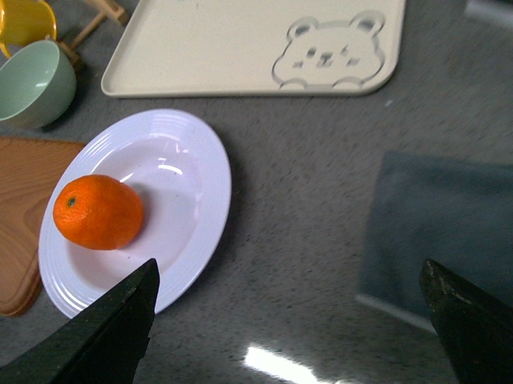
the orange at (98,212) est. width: 7.7 centimeters
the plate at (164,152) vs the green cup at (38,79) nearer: the plate
